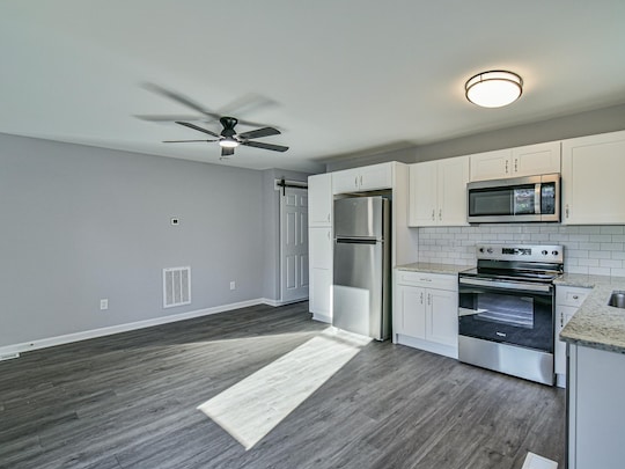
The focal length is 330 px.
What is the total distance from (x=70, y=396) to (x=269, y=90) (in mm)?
3048

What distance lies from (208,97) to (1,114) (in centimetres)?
207

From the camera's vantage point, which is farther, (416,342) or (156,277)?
(156,277)

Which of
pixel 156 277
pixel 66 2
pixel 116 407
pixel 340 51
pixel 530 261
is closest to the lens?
pixel 66 2

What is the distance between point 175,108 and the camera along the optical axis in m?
2.94

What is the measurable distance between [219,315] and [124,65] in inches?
153

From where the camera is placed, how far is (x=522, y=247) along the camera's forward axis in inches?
139

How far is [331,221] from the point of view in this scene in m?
4.80

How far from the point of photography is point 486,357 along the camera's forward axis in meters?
3.26

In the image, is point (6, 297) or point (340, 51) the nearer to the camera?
point (340, 51)

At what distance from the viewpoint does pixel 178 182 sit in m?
4.93

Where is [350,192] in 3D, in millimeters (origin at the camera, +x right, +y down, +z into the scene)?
(514, -584, 4623)

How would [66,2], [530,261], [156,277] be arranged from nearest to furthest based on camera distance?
[66,2] < [530,261] < [156,277]

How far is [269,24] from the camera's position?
5.93 ft

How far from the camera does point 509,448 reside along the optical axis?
211cm

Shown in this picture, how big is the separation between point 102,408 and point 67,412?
24cm

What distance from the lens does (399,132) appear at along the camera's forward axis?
3848mm

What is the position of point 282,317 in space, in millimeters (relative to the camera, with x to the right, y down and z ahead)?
(-473, 1299, 5060)

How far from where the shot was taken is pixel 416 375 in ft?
10.3

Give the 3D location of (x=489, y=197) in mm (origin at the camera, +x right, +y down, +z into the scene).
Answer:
(1798, -379, 3461)

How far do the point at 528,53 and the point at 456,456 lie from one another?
2585 mm

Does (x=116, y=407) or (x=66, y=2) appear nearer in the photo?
(x=66, y=2)

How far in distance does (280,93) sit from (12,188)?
3.32 m
